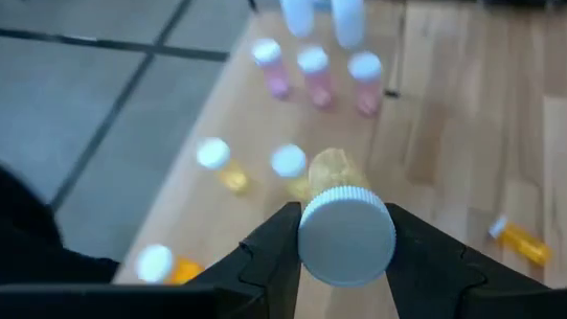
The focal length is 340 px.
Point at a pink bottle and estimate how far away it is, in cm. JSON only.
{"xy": [363, 63], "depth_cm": 29.9}
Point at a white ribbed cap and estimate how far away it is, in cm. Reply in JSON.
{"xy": [289, 158], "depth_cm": 26.5}
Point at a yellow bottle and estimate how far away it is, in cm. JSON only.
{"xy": [507, 232], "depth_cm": 39.3}
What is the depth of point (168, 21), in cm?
206.0
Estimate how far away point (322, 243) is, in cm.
8.9
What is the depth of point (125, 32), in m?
2.09
